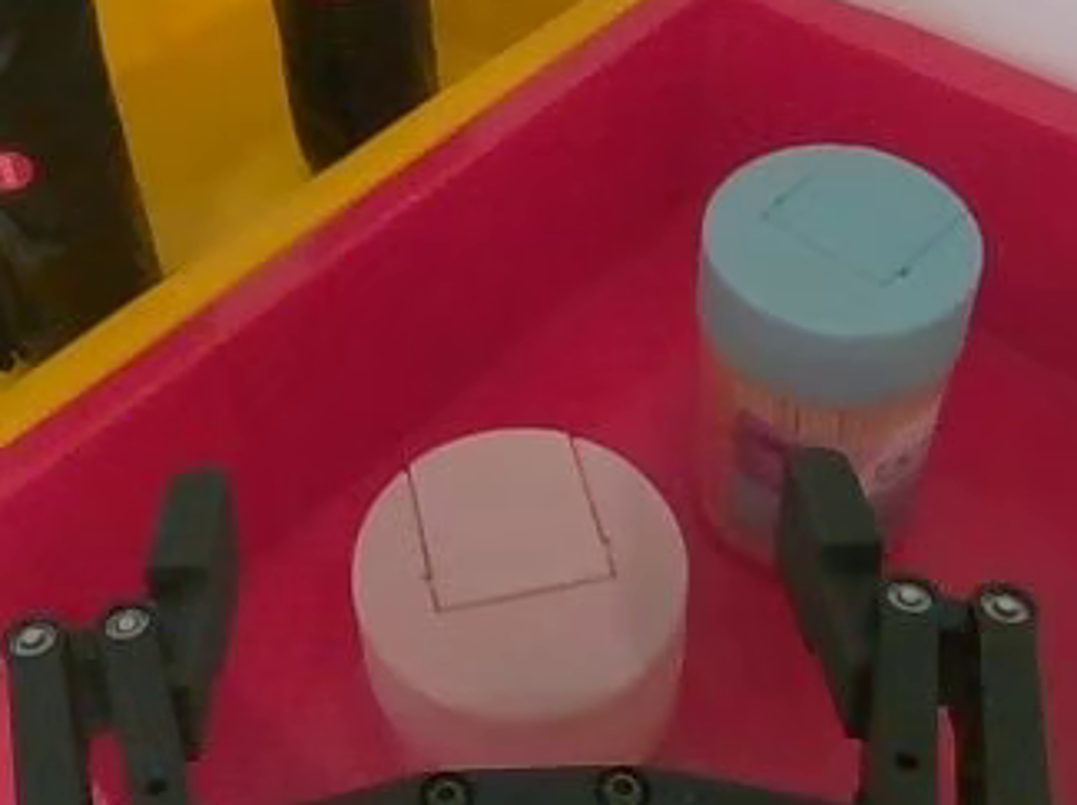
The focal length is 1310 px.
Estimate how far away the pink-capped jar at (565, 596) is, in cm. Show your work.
Actual size ≈ 4.7 cm
Edges: (352, 596), (687, 596)
Size in the image = 687 − 352 = 335 px
Distance = focal length × actual size ÷ size in the image = 1310 × 4.7 ÷ 335 = 18.4 cm
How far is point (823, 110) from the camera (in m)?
0.31
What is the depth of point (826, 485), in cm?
16.6
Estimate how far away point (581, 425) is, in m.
0.30
